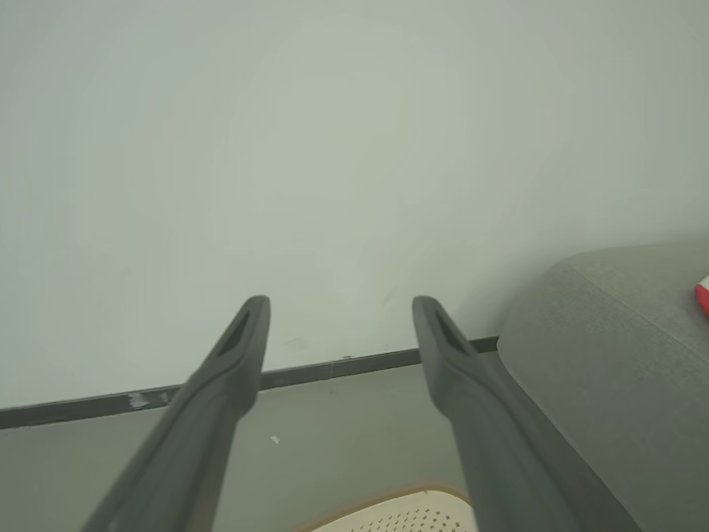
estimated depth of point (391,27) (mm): 416
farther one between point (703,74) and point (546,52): point (703,74)
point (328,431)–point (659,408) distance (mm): 460
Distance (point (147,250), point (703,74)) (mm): 917
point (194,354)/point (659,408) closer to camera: point (659,408)
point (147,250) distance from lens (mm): 486
